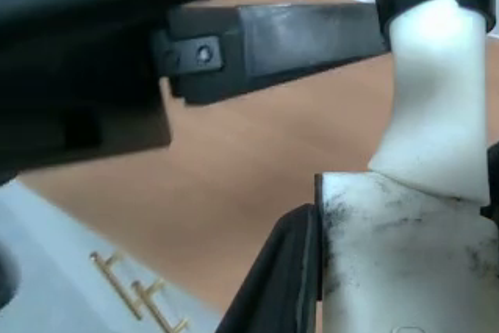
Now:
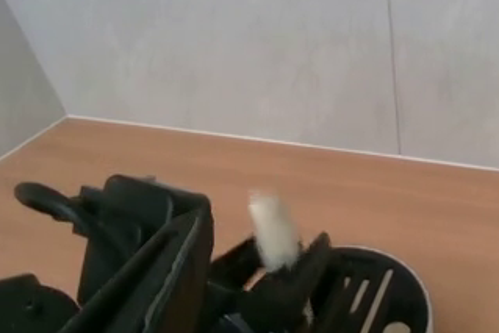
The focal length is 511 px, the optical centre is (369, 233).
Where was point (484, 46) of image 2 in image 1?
out of view
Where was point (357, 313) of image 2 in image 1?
out of view
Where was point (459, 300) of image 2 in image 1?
out of view
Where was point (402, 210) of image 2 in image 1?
out of view
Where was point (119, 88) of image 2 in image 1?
out of view
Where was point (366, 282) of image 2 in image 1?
out of view
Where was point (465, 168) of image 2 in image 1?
out of view
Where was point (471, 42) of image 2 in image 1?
out of view
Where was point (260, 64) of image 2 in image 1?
out of view
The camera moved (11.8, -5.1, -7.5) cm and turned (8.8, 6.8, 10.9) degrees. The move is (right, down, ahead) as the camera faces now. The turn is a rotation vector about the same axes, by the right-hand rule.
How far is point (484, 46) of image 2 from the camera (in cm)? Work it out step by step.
In image 1: out of view, so can't triangulate
Estimated depth ≈ 71.3 cm
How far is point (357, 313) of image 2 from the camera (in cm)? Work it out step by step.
In image 1: out of view, so can't triangulate
Estimated depth ≈ 37.6 cm
